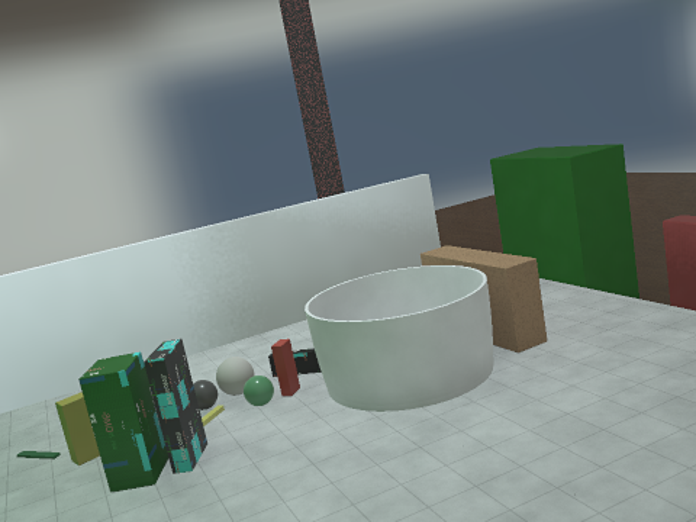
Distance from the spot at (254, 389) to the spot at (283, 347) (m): 0.071
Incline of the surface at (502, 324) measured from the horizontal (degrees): 90
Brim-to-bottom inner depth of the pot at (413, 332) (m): 0.121
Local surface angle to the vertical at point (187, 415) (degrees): 0
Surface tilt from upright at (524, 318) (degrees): 0
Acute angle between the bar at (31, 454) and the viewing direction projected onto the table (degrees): 64
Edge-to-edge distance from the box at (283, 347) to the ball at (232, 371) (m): 0.051
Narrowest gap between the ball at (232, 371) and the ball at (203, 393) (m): 0.007
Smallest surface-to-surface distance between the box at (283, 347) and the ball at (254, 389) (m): 0.011
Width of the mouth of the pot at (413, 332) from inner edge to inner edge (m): 0.245
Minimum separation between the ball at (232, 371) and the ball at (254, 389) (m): 0.022
